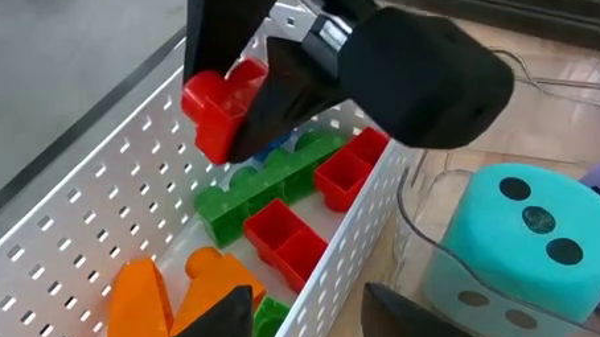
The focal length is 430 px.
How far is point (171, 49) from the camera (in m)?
1.911
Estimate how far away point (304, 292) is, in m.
0.177
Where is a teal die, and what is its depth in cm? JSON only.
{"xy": [534, 233], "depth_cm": 22.6}
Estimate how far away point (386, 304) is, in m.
0.090
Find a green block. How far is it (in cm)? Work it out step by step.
Location: (284, 180)
Opposite edges: (203, 224), (344, 140)
Size in the image = √((344 − 203)² + (224 − 140)²) = 164 px
Actual size ≈ 12.9 cm
Distance = focal length × actual size ÷ size in the image = 430 × 12.9 ÷ 164 = 33.8 cm
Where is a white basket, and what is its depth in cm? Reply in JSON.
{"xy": [13, 325], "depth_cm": 22.4}
